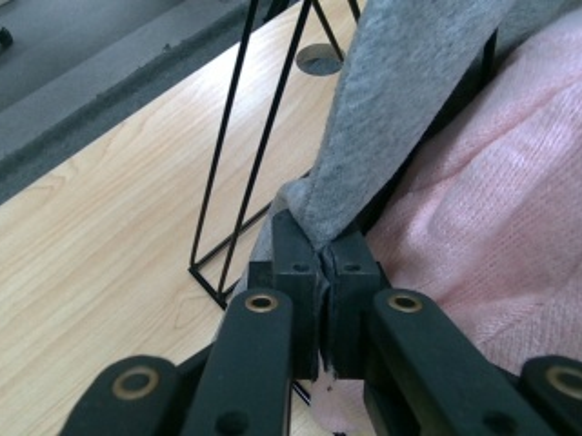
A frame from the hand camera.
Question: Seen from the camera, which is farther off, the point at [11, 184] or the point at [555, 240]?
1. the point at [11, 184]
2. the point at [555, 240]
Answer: 1.

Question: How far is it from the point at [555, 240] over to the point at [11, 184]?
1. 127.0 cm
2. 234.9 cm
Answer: 1.

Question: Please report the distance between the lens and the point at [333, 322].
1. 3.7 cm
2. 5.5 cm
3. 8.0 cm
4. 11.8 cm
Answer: 3.

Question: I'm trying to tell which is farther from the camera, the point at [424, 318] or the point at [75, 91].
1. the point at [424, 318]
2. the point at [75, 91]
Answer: 2.

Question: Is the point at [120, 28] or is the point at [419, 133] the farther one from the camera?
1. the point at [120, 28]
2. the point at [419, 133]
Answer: 1.

